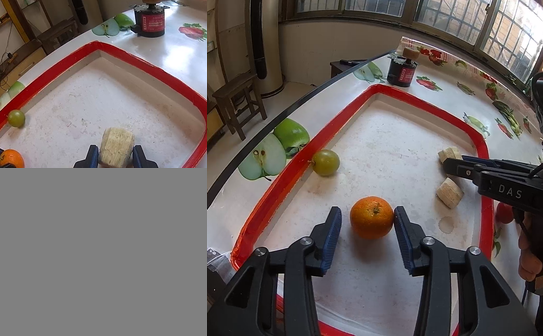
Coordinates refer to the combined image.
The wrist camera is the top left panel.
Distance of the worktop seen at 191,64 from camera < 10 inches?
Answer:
Yes
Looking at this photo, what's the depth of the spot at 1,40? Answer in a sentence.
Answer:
The estimated depth of the spot at 1,40 from the camera is 58.6 inches.
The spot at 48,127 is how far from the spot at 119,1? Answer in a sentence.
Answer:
The spot at 48,127 lies at a distance from the spot at 119,1 of about 72.2 inches.
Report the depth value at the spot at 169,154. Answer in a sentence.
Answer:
The spot at 169,154 sits 4.3 inches from the camera.
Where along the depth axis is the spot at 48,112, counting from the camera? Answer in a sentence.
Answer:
Along the camera's viewing axis, the spot at 48,112 is 7.2 inches out.
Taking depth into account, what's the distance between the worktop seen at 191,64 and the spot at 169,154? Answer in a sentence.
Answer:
The real-world distance between the worktop seen at 191,64 and the spot at 169,154 is approximately 5.6 inches.
